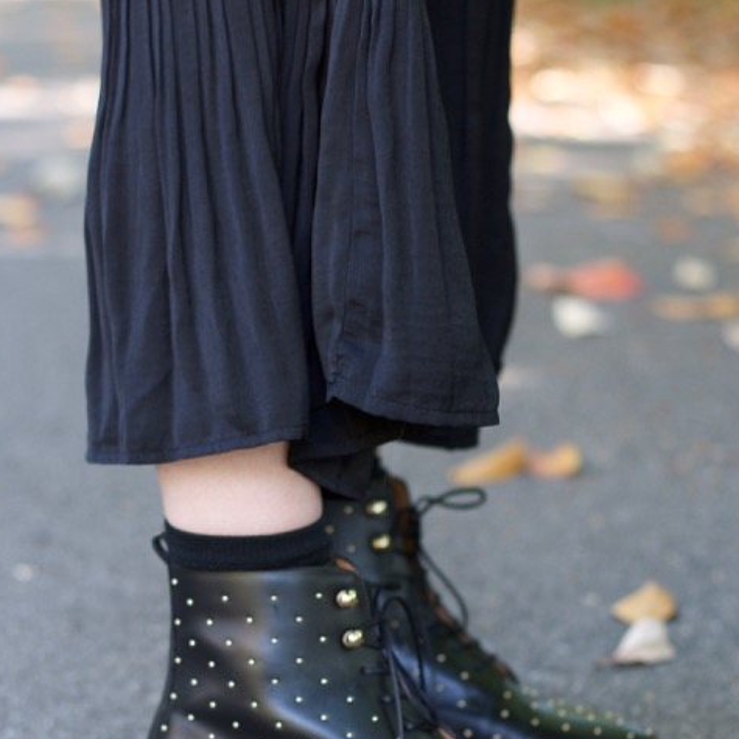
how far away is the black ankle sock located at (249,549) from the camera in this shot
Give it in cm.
Its depth is about 131.9 cm.

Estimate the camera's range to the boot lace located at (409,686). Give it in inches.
About 53.5 in from the camera.

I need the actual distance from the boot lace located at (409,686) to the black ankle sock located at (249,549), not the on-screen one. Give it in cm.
Close to 11.4 cm.

